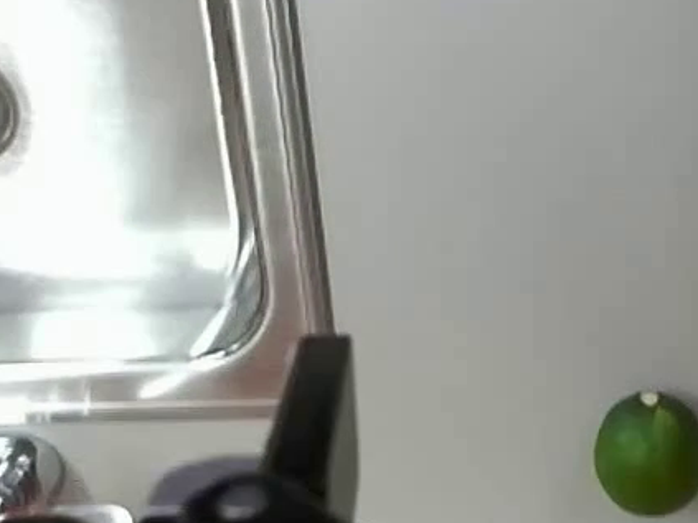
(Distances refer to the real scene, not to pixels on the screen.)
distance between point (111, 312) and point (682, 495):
34.9 cm
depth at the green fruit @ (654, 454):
60.1 cm
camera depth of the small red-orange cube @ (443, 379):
not in view
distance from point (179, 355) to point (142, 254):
9.6 cm
